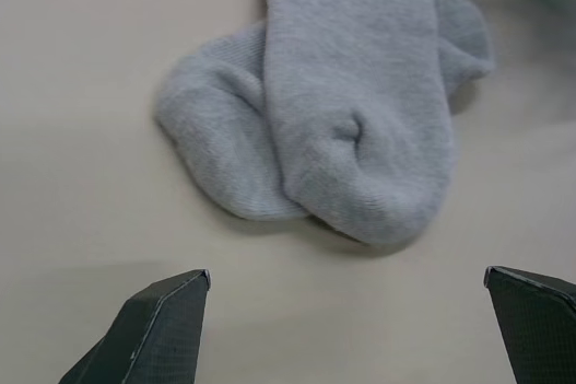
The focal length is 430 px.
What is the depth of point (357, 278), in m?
0.140
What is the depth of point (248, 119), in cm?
14.4
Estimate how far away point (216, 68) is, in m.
0.146
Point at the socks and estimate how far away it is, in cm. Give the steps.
Position in the image: (333, 116)
Opposite edges: (174, 67), (450, 124)
Apparent size = √((450 - 174)² + (124 - 67)²) = 282 px
Real size ≈ 10.6 cm
Distance from the camera = focal length · real size / apparent size = 430 · 10.6 / 282 = 16.2 cm
